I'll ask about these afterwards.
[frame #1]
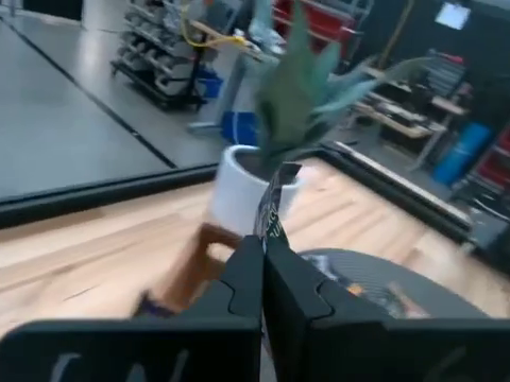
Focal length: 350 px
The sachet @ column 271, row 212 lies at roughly 0.128 m from the camera.
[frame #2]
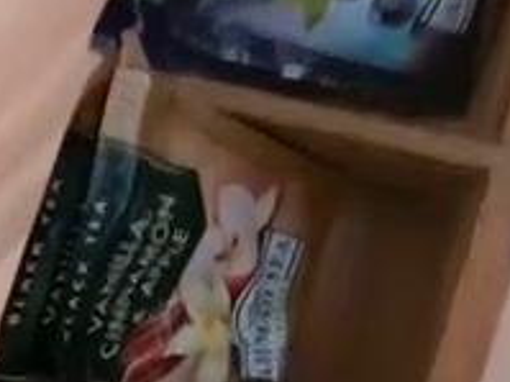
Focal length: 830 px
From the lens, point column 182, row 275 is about 0.151 m away.
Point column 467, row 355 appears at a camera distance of 0.151 m.
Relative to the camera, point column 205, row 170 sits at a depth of 0.153 m.
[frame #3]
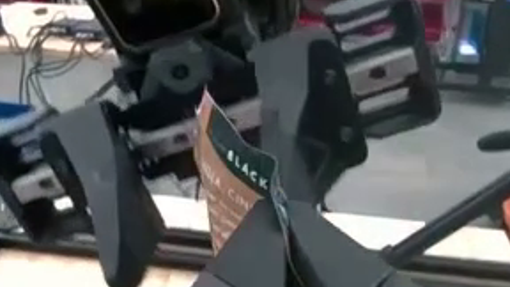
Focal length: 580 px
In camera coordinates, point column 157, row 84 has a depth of 0.226 m.
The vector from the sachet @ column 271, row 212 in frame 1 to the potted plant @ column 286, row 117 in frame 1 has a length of 0.220 m.
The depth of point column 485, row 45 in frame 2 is 0.179 m.
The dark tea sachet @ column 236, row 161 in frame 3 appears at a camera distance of 0.116 m.
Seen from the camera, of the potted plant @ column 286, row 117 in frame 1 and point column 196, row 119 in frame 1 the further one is point column 196, row 119 in frame 1.
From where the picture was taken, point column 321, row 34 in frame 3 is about 0.203 m away.
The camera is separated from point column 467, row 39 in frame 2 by 0.179 m.
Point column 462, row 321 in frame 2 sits 0.152 m from the camera.
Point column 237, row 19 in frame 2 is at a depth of 0.166 m.
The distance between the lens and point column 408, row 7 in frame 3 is 0.216 m.
